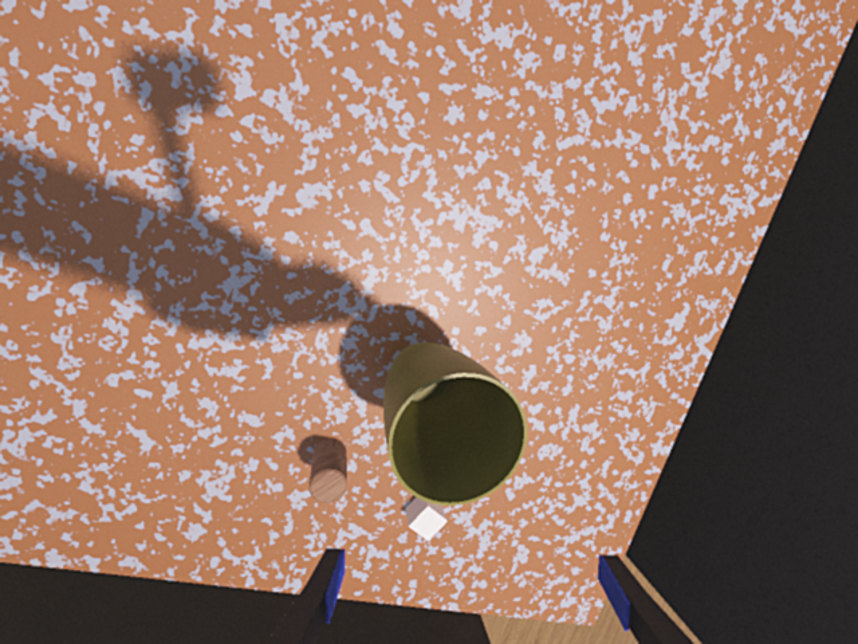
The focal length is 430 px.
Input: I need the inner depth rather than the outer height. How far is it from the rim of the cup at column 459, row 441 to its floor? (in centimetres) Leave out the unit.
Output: 14
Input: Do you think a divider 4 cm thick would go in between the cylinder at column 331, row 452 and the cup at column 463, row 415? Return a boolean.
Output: true
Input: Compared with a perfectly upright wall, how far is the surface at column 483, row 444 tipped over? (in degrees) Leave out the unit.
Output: 3
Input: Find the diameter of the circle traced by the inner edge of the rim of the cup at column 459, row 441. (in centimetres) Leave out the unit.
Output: 9
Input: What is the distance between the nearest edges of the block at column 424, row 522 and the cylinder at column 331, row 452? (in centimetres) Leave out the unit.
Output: 9
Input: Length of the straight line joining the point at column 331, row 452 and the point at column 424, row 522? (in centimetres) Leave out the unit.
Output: 12
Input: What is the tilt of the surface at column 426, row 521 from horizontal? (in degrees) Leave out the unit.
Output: 1
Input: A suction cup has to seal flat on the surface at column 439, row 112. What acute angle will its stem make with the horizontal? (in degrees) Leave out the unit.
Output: 90
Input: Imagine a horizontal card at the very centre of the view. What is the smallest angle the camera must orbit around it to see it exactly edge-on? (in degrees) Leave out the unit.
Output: 73
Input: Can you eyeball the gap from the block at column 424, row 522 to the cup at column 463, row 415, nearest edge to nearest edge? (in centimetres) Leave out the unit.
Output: 9
